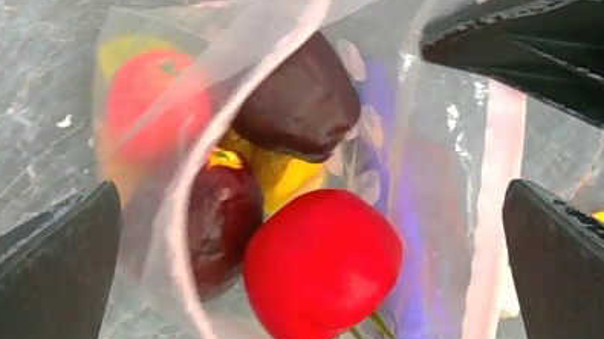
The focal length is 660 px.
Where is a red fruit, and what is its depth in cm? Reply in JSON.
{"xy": [321, 263], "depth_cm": 29.3}
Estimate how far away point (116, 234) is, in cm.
14.6
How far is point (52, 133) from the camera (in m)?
0.456
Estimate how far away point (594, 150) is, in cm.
57.1
